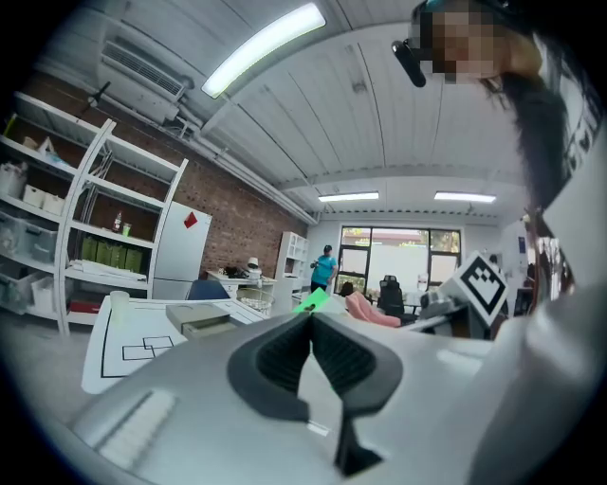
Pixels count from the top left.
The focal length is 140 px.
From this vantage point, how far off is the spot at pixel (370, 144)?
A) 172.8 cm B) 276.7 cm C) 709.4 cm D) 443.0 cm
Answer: A
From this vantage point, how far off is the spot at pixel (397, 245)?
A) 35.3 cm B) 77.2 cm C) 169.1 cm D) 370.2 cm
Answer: D
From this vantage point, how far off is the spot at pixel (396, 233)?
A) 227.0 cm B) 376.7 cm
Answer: B
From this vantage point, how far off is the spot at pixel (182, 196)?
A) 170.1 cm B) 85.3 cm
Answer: A
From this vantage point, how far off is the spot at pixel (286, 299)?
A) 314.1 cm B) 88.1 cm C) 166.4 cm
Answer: A
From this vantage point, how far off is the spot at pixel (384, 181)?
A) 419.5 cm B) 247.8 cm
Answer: B
